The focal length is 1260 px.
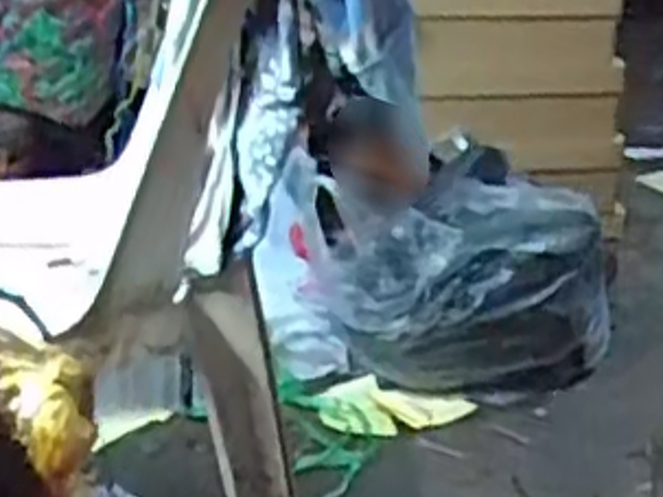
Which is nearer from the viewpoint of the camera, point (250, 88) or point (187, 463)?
point (250, 88)

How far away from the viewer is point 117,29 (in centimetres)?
175.9

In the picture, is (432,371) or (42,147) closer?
(432,371)

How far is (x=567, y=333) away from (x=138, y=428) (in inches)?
22.35

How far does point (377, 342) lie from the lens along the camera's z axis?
5.366ft

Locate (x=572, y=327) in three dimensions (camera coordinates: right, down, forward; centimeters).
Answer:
(31.9, 10.4, 166.6)

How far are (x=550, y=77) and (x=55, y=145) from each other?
0.735 m

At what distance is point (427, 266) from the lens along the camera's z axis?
1562 mm

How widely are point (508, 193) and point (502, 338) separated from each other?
189mm

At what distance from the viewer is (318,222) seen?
65.71 inches

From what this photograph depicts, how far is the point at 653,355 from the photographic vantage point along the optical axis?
173.4 centimetres

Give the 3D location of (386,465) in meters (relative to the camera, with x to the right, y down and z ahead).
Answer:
(0.064, 0.251, 1.464)

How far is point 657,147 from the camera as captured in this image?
2.669 metres

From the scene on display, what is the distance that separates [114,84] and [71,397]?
1.299m

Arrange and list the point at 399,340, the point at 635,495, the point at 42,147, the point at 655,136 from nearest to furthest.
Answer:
the point at 635,495 < the point at 399,340 < the point at 42,147 < the point at 655,136

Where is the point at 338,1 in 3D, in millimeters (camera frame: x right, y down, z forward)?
(5, -175, 887)

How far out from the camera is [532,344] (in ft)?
5.401

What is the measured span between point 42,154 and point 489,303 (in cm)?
67.8

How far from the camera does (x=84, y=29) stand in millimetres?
1722

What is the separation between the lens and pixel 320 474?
145.3 centimetres

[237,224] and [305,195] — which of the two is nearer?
[237,224]

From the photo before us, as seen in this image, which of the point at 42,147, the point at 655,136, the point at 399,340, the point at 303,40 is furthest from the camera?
the point at 655,136

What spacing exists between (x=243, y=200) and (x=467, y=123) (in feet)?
3.280
